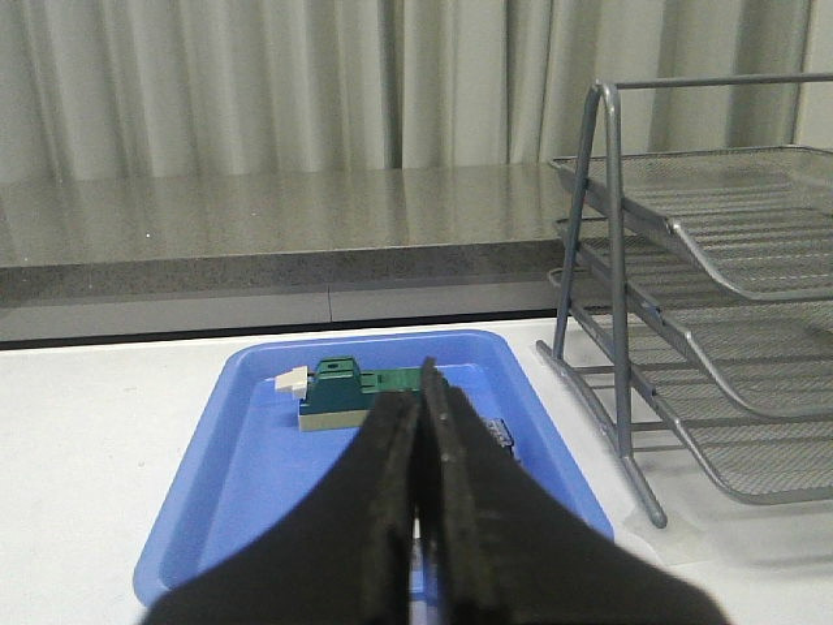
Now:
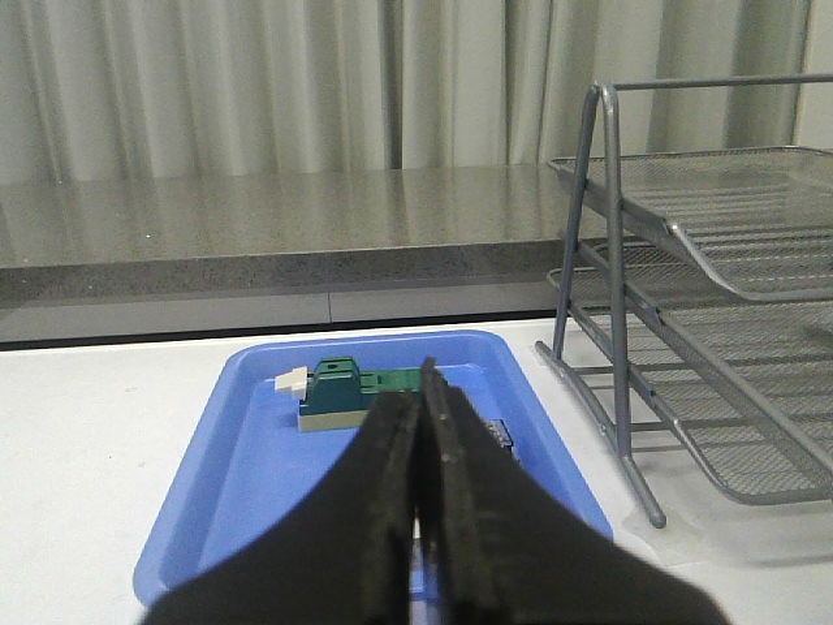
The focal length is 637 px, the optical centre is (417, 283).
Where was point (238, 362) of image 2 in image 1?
[239, 362]
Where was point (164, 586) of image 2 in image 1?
[164, 586]
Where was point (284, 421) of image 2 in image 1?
[284, 420]
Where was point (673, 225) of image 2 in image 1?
[675, 225]
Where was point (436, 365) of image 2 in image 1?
[436, 364]
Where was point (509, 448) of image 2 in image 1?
[510, 448]
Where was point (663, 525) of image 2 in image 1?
[664, 525]
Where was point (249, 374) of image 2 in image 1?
[249, 373]
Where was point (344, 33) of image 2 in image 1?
[344, 32]
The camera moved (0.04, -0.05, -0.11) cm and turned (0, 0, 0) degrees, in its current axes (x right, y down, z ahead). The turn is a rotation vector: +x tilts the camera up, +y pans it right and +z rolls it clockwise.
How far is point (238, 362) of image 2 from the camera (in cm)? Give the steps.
In image 1: (239, 362)
Lens distortion: small
Corrected for the turn = (239, 362) rotated by (0, 0, 0) degrees = (239, 362)
Parallax in x = 239 - 238 = 1 px, too small to triangulate
Estimated depth ≈ 58.9 cm
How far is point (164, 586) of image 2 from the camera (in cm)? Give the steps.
In image 1: (164, 586)
Lens distortion: small
Corrected for the turn = (164, 586) rotated by (0, 0, 0) degrees = (164, 586)
Parallax in x = 164 - 164 = 0 px, too small to triangulate
Estimated depth ≈ 33.7 cm
